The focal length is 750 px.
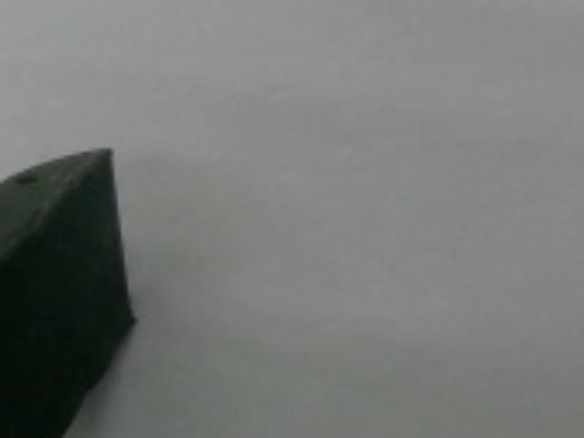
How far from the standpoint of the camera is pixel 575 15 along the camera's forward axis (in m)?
0.136

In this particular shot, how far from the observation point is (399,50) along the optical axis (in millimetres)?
137

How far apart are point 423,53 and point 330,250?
0.042 meters

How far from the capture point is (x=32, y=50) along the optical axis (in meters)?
0.145

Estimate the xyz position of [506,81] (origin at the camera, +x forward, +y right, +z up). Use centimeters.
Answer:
(13.3, 3.9, 2.5)

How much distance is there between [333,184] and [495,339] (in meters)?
0.037

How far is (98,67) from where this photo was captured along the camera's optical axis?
14.3cm

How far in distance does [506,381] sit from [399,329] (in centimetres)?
1.8

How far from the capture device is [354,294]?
0.122 meters

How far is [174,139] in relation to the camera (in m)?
0.136

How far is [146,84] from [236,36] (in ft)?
0.062

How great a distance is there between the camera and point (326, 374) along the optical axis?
11.9 centimetres

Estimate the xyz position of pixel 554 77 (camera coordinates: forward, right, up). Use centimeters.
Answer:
(13.2, 4.8, 2.6)

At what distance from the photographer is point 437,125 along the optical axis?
131mm

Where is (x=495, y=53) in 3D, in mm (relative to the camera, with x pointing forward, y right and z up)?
(136, 38, 31)

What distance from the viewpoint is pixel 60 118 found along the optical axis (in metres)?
0.139

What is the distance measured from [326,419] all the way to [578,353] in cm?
4.0
